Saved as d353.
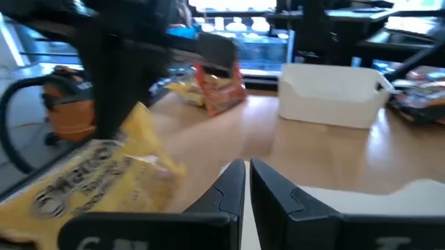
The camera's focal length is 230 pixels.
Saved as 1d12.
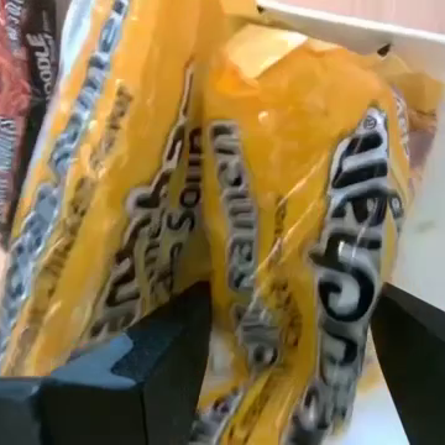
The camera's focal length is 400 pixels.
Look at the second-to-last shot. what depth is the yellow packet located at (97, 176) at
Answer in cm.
19 centimetres.
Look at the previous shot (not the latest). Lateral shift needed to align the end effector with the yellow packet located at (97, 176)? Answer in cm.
12 centimetres left.
